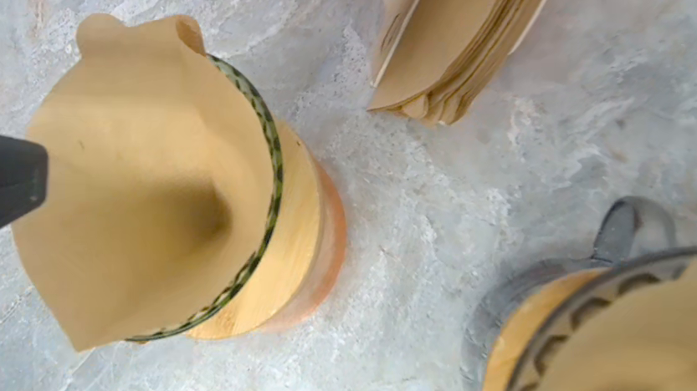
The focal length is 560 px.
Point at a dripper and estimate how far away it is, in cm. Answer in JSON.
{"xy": [293, 237], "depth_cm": 23.6}
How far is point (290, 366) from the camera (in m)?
0.328
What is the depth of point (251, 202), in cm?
21.4
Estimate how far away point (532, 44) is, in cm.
32.4
